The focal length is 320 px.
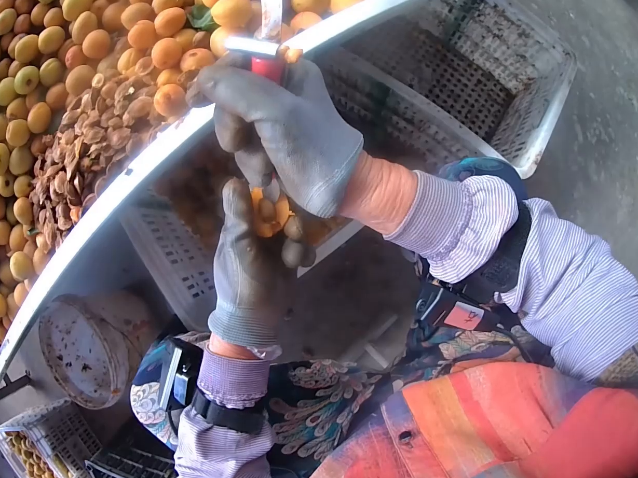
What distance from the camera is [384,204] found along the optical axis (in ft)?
0.623

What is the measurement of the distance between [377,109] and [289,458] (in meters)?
0.595

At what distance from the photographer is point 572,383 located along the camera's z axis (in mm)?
136

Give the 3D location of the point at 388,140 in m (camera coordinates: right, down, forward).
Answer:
(0.158, -0.225, 0.692)

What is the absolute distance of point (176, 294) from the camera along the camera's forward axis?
46.9 centimetres

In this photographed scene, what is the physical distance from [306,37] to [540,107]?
0.513m

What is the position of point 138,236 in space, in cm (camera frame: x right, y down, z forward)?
(-29.7, -0.5, 46.3)

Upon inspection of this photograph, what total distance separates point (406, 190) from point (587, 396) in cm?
17.3

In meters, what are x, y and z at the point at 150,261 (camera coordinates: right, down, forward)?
(-0.270, 0.036, 0.459)

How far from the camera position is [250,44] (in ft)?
0.477

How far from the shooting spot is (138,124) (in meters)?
0.279

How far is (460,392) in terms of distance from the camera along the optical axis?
0.229m

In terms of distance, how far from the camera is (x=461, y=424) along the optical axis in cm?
20.6

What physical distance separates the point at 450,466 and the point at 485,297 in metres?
0.133

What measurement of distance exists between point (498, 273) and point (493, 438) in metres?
0.128

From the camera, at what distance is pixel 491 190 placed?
0.191 m

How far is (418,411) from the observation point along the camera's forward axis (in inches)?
9.11
